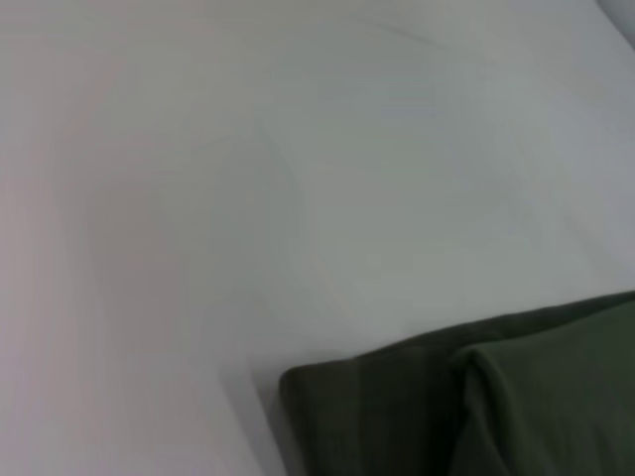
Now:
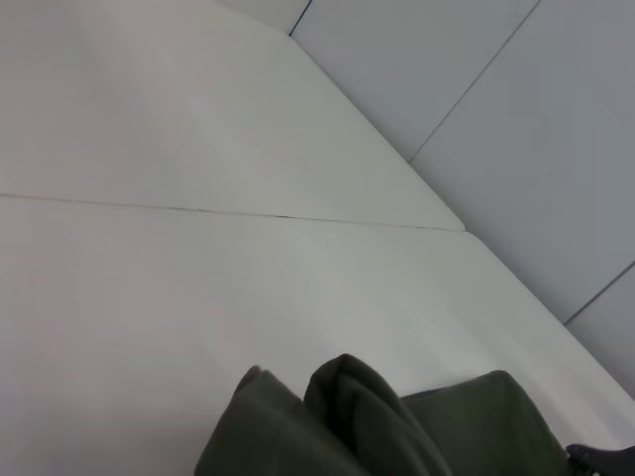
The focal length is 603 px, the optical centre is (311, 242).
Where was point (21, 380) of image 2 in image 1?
[246, 154]
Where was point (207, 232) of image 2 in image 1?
[426, 62]
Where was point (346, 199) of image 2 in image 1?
[570, 67]
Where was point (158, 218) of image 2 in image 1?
[376, 35]
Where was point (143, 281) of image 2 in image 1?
[362, 92]
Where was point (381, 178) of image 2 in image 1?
[606, 55]
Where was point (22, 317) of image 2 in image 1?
[246, 95]
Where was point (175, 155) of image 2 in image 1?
out of view
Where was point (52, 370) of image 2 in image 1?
[275, 153]
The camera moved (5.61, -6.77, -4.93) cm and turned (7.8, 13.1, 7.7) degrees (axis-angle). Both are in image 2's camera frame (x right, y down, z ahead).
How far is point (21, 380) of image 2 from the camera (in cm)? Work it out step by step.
Match in image 1: (246, 154)
Lens distortion: small
Corrected for the turn = (246, 154) rotated by (-7.8, -13.1, -7.7) degrees = (96, 254)
Shift in y = 254 - 380 = -126 px
Pixels from centre = 254 - 242 = 12 px
Depth = (focal length * move down - pixels from centre * move ahead) / shift = (603 * (-6.77) - 12 * (-4.93)) / (-126) = (-4082.31 - (-59.16)) / (-126) = -4023.15 / (-126) = 31.9 cm
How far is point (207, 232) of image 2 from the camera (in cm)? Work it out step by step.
Match in image 1: (426, 62)
Lens distortion: small
Corrected for the turn = (426, 62) rotated by (-7.8, -13.1, -7.7) degrees = (267, 146)
Shift in y = 146 - 232 = -86 px
Pixels from centre = 146 - 242 = -96 px
Depth = (focal length * move down - pixels from centre * move ahead) / shift = (603 * (-6.77) - (-96) * (-4.93)) / (-86) = (-4082.31 - 473.28) / (-86) = -4555.59 / (-86) = 53.0 cm
